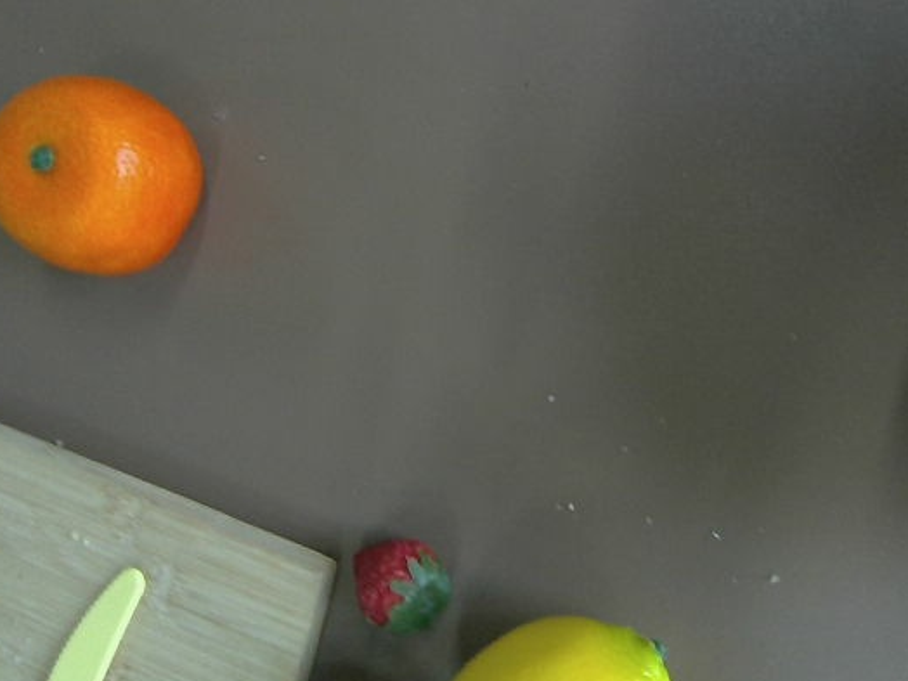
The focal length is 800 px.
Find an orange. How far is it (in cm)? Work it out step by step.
Location: (94, 175)
Endpoints: (94, 77), (94, 274)
Apparent size = 274 - 77 = 197 px
Physical size ≈ 7.1 cm
Distance = focal length * physical size / apparent size = 800 * 7.1 / 197 = 28.8 cm
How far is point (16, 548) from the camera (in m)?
0.32
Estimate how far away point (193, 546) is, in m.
0.31
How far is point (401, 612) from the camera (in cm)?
27.6
